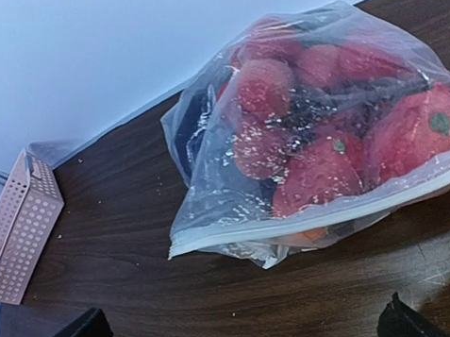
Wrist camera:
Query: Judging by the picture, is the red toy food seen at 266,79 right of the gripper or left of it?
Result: Right
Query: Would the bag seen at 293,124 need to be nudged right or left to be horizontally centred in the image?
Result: Left
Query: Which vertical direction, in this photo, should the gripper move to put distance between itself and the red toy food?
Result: Down
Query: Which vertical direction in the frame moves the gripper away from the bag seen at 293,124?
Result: Down
